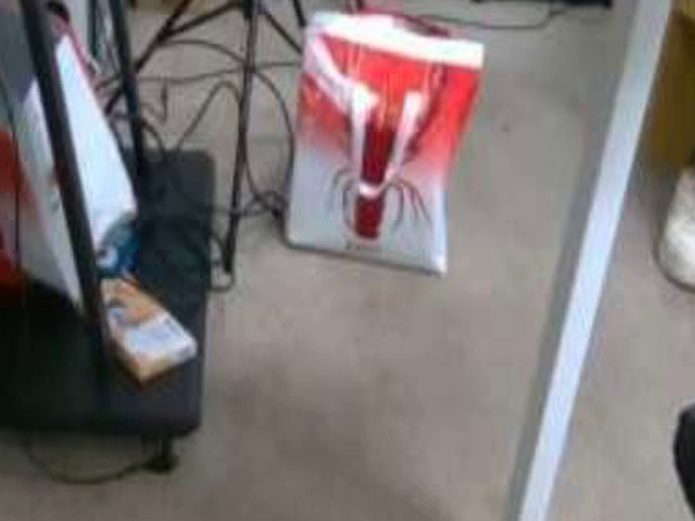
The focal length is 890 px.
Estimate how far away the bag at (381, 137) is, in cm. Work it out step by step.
Real size ~ 27.3 cm
Opposite edges: (297, 122), (456, 151)
Size in the image = sqrt((456 - 297)**2 + (151 - 122)**2) = 162 px
Depth = focal length * real size / size in the image = 890 * 27.3 / 162 = 150.0 cm
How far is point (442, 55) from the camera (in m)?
1.48
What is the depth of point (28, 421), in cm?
115.5
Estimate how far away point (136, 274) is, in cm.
136.9
